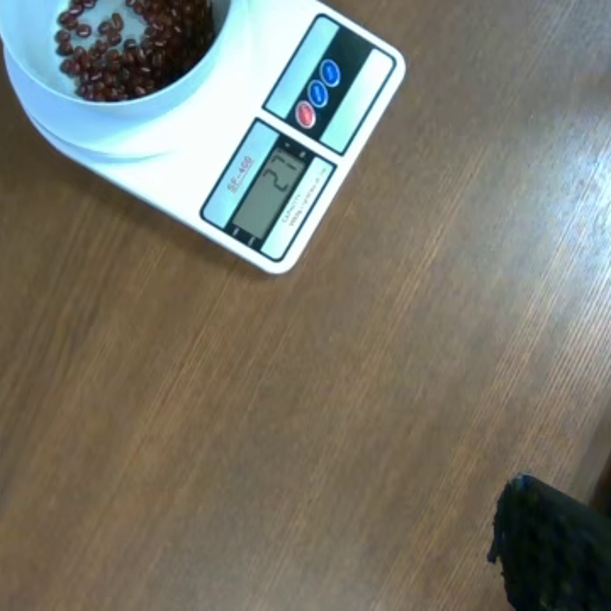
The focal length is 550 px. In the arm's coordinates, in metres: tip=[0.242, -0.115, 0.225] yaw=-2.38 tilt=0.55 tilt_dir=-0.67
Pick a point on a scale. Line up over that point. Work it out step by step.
Scale: at (238, 160)
Where the gripper would land: (280, 399)
Error right in the picture ≈ -0.025 m
Error up in the picture ≈ 0.139 m
Picture right, in the arm's axes = (cos(yaw), sin(yaw)) = (cos(-2.38), sin(-2.38)) = (-0.724, -0.690)
Picture up, in the arm's axes = (-sin(yaw), cos(yaw)) = (0.690, -0.724)
Move = error right × picture right + error up × picture up = -0.025 × (-0.724, -0.690) + 0.139 × (0.690, -0.724) = (0.114, -0.083) m
Target = tip + move = (0.242, -0.115) + (0.114, -0.083) = (0.356, -0.198) m
Distance to move = √(0.114² + (-0.083)²) = 0.141 m
Already lined up (within 0.02 m)? 0.141 ≥ 0.02, so no
